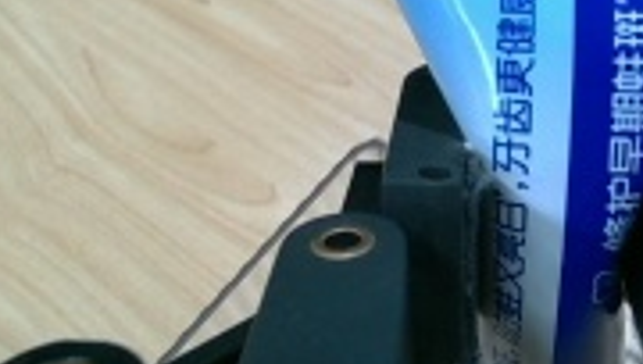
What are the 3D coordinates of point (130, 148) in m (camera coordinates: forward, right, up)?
(0.357, -0.080, 0.016)

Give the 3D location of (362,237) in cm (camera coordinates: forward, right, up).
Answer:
(7.6, 0.4, -0.5)

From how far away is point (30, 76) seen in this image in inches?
15.58

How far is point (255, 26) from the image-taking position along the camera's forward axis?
0.388m

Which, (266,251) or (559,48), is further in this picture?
(266,251)

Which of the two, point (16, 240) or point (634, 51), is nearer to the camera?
point (634, 51)

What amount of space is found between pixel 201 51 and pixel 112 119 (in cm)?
5.1

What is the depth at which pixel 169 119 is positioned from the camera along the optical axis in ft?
1.191

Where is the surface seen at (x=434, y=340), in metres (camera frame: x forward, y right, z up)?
(0.083, 0.012, -0.017)

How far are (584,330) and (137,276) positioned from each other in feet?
0.831

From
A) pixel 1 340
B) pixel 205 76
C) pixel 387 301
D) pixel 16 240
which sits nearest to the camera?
pixel 387 301

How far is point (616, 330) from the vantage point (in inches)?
3.45

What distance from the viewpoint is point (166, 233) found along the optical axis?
327 millimetres

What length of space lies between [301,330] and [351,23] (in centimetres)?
32.5

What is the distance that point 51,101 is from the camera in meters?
0.383

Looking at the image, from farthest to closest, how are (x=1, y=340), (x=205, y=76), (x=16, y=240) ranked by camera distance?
(x=205, y=76)
(x=16, y=240)
(x=1, y=340)

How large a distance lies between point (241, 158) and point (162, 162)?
0.034 m

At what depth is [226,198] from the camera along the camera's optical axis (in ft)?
1.090

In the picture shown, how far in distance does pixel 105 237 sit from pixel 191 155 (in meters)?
0.047

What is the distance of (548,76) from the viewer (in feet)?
0.248

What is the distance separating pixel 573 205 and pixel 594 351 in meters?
0.019

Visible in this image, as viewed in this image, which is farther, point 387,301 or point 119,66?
point 119,66

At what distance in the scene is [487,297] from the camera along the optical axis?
0.288 feet
